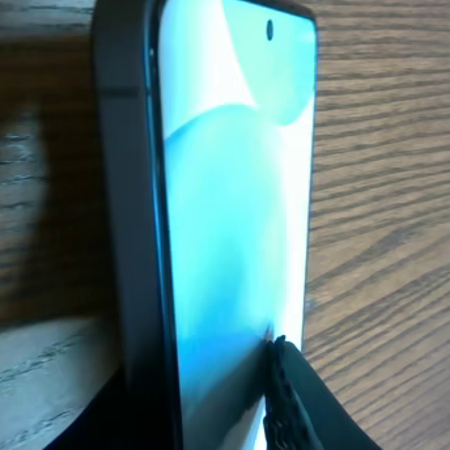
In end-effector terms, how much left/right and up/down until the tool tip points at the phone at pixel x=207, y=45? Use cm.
You'd go 0.1 cm to the right and 6.7 cm up.
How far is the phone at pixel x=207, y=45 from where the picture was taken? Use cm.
Looks like 5.9 cm.
